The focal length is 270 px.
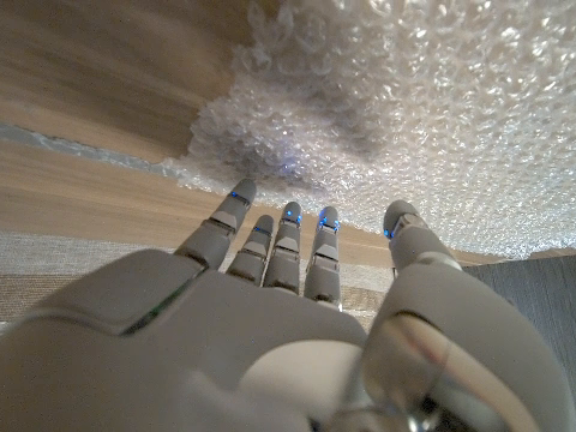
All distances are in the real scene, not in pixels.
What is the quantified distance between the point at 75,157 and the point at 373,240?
0.34 meters

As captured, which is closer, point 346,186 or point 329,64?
point 329,64

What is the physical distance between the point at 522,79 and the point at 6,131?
9.33 inches

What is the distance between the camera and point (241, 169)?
0.18m

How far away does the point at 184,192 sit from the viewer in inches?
8.91

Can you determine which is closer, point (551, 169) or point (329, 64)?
point (329, 64)

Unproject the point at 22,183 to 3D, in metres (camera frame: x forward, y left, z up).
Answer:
(0.215, 0.189, 0.021)

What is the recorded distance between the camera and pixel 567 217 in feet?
0.80

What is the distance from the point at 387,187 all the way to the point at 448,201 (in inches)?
2.47

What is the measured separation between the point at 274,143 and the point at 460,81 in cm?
8.9

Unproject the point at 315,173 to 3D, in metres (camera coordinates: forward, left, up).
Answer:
(0.178, -0.019, 0.026)

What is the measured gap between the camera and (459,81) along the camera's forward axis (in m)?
0.10

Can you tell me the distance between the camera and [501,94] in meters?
0.10

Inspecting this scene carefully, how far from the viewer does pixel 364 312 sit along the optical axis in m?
0.62

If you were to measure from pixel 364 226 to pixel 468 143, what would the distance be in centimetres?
16.3

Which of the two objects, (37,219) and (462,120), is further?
(37,219)

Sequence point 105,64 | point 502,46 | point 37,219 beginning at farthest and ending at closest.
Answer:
point 37,219
point 105,64
point 502,46

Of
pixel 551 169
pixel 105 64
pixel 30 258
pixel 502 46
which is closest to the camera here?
pixel 502 46

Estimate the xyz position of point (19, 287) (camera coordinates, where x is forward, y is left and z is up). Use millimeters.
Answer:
(336, 301, -76)

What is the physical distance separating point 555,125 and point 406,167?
7.1 cm

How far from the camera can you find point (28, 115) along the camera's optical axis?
14.0 centimetres

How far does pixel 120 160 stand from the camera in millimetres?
177

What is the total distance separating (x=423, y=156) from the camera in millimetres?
147
